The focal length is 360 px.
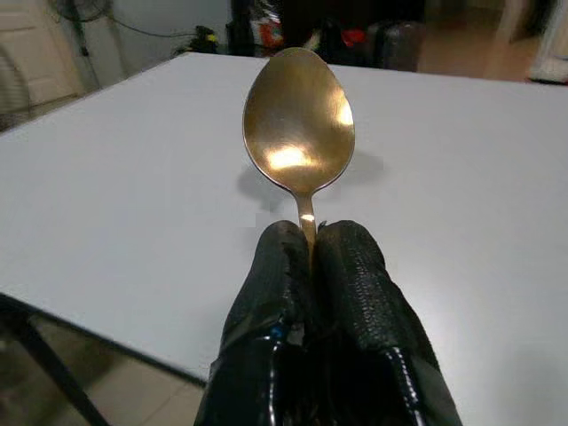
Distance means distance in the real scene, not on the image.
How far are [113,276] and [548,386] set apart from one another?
0.964 ft

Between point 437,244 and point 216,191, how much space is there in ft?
0.69

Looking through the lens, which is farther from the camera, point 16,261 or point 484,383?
point 16,261

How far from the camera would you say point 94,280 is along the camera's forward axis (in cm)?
28.2

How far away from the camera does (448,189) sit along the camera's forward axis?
0.35m

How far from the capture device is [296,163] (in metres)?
0.13

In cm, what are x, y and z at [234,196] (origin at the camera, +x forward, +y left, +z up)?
(35.7, 4.7, 1.2)

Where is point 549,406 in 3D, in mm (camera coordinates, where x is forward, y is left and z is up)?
(193, -141, -104)

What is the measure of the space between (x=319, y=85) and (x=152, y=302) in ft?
0.66

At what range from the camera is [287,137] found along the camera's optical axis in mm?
128

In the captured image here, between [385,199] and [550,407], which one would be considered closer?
[550,407]

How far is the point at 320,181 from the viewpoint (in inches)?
4.98

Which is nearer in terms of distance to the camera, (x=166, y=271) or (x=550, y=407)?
(x=550, y=407)

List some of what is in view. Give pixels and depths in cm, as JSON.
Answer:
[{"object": "gold spoon", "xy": [300, 121], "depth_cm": 12.8}]

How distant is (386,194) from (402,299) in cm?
29.4

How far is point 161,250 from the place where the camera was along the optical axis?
0.30 meters

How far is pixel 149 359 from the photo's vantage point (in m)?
0.22

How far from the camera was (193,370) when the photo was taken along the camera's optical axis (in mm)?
216
